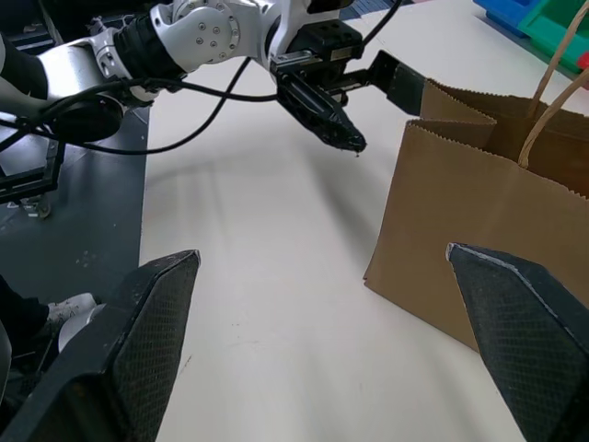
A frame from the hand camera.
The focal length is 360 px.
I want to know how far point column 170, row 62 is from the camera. Around 30.3 centimetres.
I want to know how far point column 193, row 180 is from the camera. Around 38.4 centimetres.
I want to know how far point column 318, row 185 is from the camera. Around 37.0 centimetres.
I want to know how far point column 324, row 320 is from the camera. Around 28.3 centimetres.
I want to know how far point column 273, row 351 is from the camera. Around 27.0 centimetres.
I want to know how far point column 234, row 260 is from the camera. Around 32.2 centimetres.
